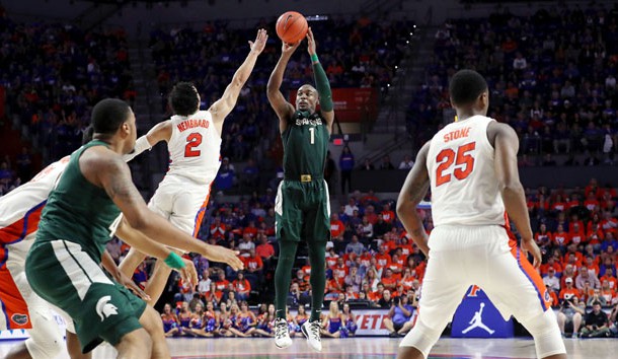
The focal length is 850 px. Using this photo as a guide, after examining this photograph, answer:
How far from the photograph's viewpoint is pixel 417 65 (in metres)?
29.7

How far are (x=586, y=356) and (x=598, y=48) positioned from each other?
1725 cm

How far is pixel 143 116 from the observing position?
29219 mm

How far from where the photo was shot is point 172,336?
18391 millimetres

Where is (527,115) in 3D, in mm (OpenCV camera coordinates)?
(6404, -1887, 24938)

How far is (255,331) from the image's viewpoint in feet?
59.0

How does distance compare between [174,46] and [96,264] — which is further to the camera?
[174,46]

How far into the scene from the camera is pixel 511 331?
17.0 metres

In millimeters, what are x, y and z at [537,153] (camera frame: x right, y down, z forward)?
(6197, -701, 23062)

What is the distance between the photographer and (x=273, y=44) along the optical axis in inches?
1226

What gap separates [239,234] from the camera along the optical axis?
71.4 feet

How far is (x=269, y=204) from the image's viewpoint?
23.2m

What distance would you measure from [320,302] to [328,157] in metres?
14.8

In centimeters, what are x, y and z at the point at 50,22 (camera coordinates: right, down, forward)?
(-1023, -619, 3359)

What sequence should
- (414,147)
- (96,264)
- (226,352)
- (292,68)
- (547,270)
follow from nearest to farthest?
(96,264)
(226,352)
(547,270)
(414,147)
(292,68)

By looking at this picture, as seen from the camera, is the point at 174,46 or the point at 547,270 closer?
the point at 547,270

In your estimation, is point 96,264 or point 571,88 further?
point 571,88

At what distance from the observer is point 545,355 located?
584 cm

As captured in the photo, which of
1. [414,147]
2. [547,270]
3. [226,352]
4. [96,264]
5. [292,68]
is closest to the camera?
[96,264]

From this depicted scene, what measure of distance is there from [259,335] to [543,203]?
807 cm

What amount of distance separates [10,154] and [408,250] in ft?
46.6

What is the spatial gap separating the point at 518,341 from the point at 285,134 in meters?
8.25

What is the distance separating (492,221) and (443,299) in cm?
65
